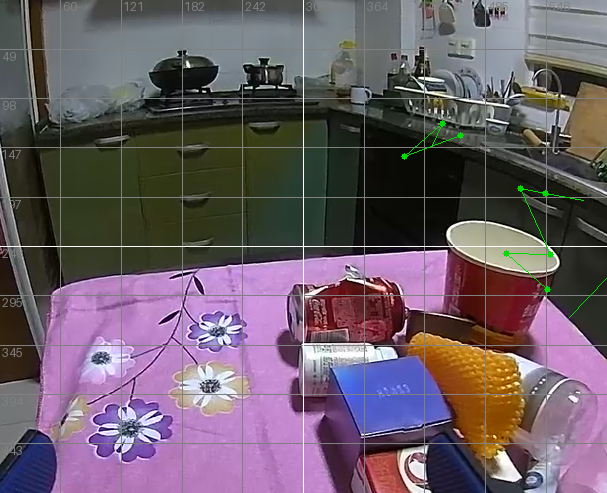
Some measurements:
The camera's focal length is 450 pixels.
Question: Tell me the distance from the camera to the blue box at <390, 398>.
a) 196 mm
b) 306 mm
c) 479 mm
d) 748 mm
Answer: b

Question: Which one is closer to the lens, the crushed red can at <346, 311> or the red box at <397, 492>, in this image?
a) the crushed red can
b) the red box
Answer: b

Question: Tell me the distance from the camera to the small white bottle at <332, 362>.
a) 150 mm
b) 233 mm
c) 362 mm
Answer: c

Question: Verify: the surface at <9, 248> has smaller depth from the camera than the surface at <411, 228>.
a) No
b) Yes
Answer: b

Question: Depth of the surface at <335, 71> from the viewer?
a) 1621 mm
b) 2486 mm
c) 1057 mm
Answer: b

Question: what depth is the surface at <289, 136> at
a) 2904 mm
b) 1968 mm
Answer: b

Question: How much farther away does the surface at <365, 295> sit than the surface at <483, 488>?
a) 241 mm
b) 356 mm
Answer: b

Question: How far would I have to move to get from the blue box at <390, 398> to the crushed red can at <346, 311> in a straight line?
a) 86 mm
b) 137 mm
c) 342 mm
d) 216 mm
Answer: b

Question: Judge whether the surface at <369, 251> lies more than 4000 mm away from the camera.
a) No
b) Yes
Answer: a

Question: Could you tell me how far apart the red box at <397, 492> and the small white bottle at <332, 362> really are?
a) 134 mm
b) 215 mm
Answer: a

